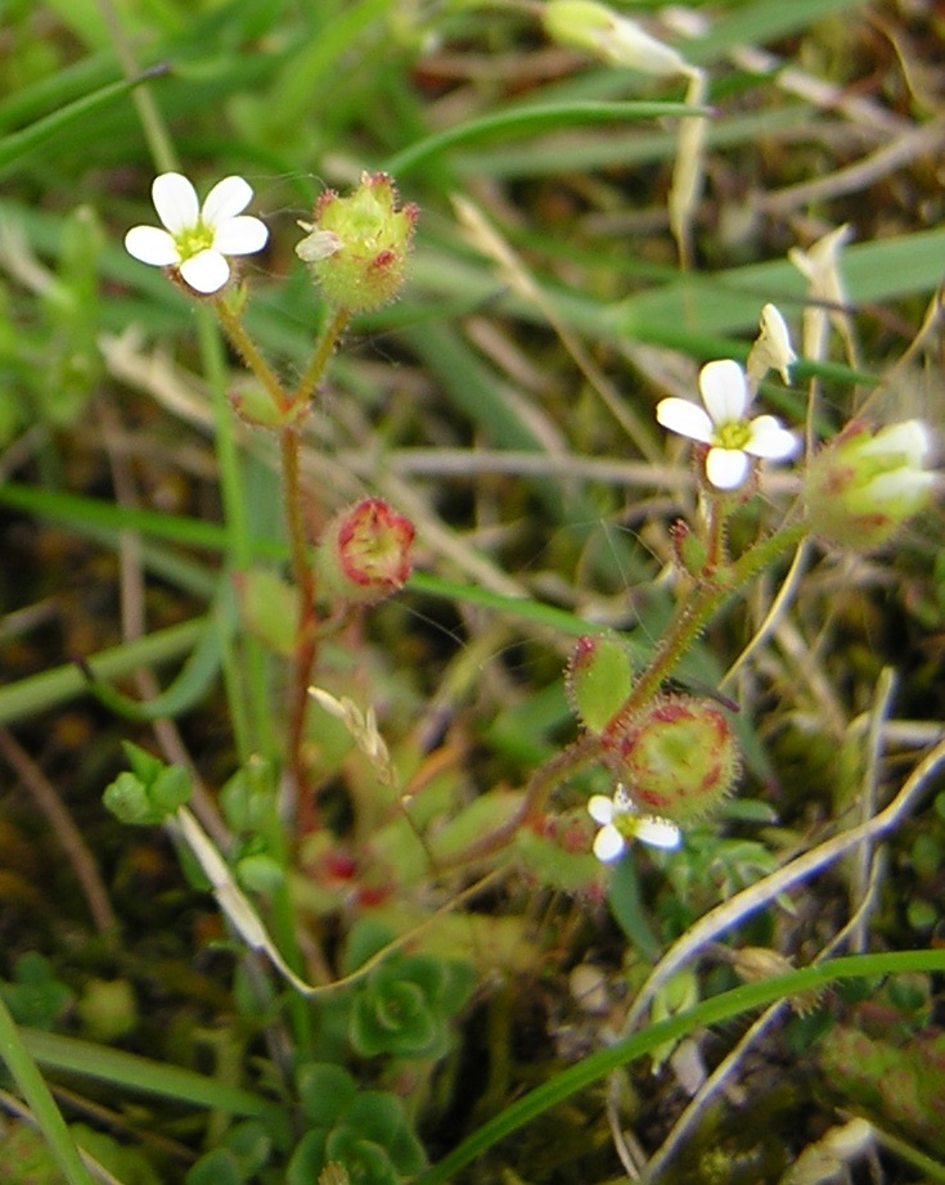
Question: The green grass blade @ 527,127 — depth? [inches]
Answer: 3.1

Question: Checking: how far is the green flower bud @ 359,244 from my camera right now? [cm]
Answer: 6.2

